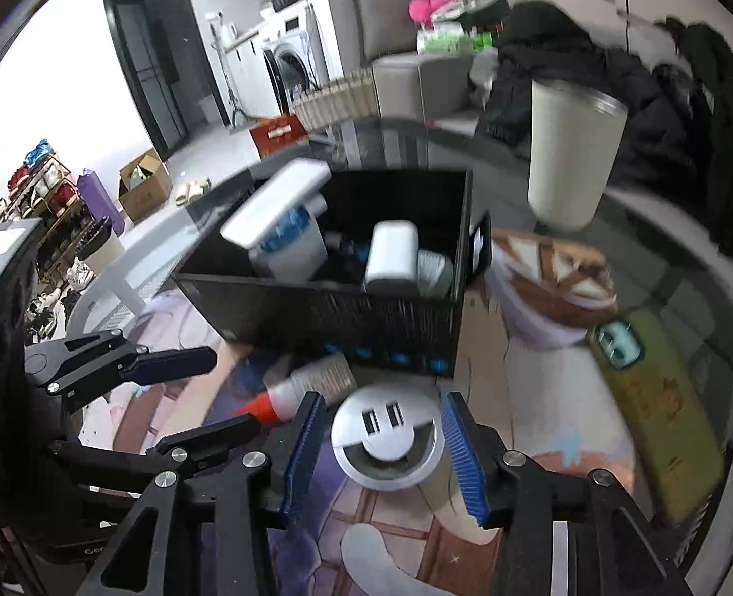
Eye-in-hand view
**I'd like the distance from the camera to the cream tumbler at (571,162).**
19.0 cm

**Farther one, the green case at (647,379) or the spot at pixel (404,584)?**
the green case at (647,379)

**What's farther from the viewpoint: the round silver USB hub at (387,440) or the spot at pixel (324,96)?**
the spot at pixel (324,96)

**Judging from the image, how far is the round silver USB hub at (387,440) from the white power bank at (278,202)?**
16.1 cm

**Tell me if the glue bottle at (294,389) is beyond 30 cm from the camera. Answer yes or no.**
no

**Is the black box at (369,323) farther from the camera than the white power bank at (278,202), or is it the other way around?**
the white power bank

